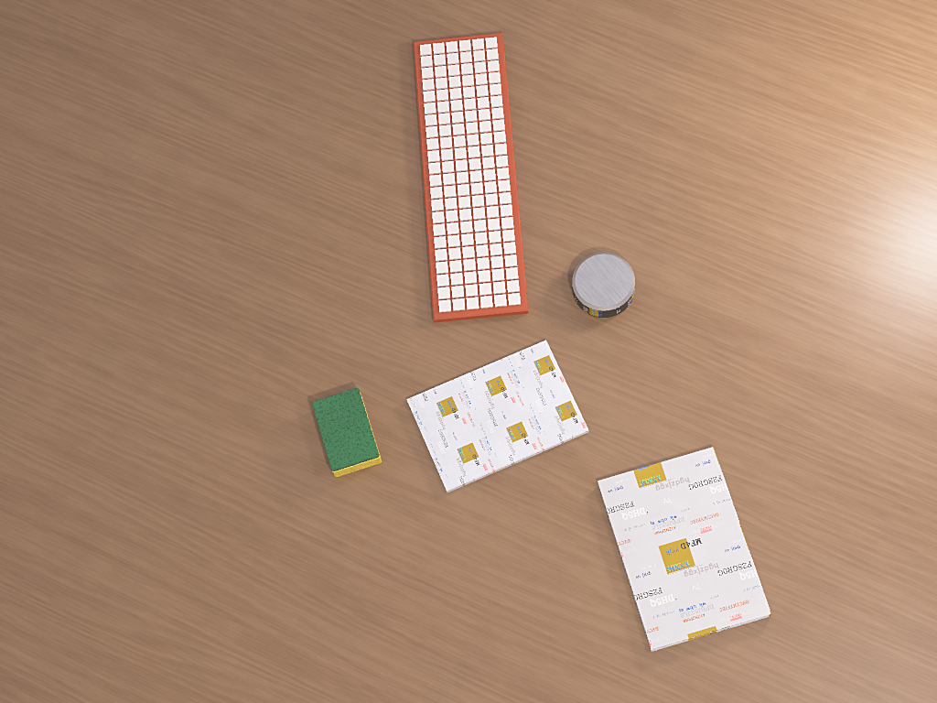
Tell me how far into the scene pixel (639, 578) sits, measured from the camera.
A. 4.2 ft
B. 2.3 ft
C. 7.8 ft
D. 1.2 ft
C. 7.8 ft
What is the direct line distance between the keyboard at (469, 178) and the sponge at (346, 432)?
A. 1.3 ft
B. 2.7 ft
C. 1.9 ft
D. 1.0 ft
A. 1.3 ft
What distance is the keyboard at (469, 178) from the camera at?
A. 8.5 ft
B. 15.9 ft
A. 8.5 ft
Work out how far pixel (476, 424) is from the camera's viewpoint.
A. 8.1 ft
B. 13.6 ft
A. 8.1 ft
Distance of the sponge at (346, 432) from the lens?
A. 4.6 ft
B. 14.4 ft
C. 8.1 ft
C. 8.1 ft
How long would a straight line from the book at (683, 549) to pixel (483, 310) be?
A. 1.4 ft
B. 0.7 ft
A. 1.4 ft
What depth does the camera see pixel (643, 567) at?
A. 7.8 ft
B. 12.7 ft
A. 7.8 ft
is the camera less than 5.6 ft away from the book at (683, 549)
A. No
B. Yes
A. No
